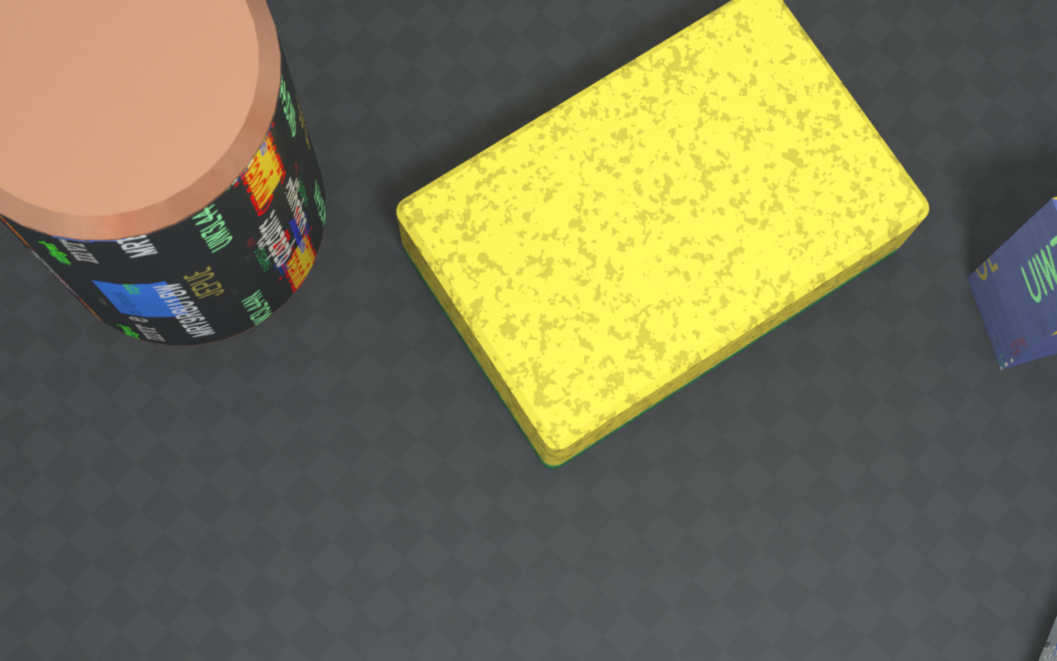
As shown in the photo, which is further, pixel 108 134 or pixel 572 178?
pixel 572 178

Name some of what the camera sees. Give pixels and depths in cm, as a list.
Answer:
- can (158, 161): 35.4 cm

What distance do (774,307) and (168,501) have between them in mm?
164

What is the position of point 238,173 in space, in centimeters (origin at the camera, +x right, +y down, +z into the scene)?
(-6.0, -3.3, 35.8)

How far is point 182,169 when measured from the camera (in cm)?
35.4

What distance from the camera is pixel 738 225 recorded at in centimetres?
43.0

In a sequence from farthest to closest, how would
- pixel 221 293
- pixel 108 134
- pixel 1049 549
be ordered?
pixel 1049 549, pixel 221 293, pixel 108 134

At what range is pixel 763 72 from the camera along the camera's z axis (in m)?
0.440

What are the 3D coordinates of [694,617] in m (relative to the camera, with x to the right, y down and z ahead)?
(0.043, 0.074, 0.445)

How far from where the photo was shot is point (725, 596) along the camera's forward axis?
0.446m

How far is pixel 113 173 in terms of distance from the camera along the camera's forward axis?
35.3cm

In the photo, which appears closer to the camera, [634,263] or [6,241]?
[634,263]

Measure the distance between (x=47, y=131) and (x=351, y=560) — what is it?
0.478 feet

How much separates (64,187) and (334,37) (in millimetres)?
142

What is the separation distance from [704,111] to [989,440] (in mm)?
116

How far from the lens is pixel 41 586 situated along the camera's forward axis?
1.454ft

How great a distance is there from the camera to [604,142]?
435mm

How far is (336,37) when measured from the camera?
1.569ft
